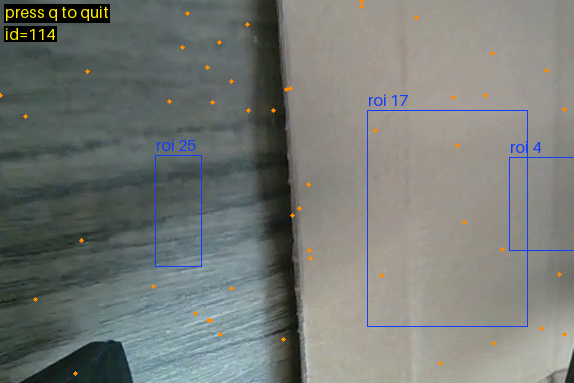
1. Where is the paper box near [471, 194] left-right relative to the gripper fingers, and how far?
Right by 4.6 cm
